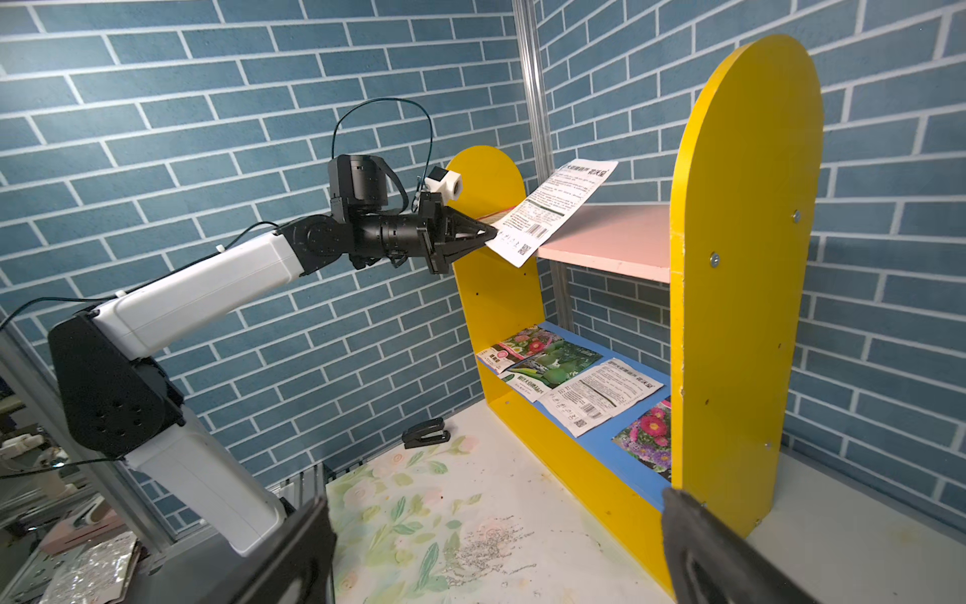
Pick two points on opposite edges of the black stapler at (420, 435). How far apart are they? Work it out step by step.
Actual span ≈ 9.5 cm
Edges: (402, 440), (443, 429)
Span in pixels = sqrt((443 - 402)^2 + (440 - 429)^2) = 42 px
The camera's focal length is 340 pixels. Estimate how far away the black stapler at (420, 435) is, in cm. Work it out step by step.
Distance from the camera = focal length * actual span / span in pixels = 340 * 9.5 / 42 = 76.9 cm
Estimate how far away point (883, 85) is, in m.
0.366
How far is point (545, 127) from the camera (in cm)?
83.5
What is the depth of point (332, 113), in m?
0.636
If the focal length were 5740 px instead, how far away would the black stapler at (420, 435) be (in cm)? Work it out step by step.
Distance from the camera = focal length * actual span / span in pixels = 5740 * 9.5 / 42 = 1298.3 cm
